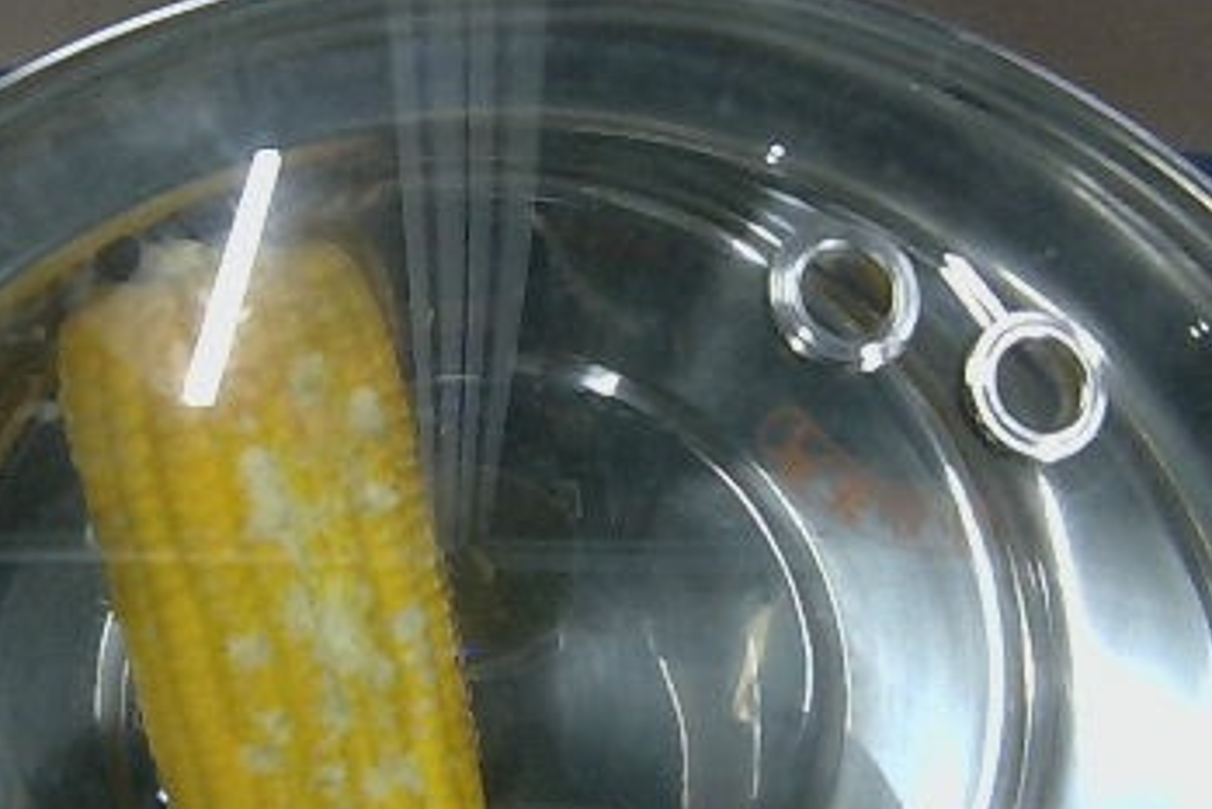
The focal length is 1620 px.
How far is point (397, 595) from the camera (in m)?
0.243
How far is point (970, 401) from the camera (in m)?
0.229
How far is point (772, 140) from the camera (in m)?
0.199
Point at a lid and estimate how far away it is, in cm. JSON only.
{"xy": [939, 532], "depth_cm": 25.0}
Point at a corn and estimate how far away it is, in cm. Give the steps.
Pixel: (262, 515)
Opposite edges: (126, 630), (435, 547)
Size in pixels = sqrt((435 - 126)^2 + (630 - 547)^2) = 320 px
Physical size ≈ 4.8 cm
Depth = focal length * physical size / size in pixels = 1620 * 4.8 / 320 = 24.3 cm
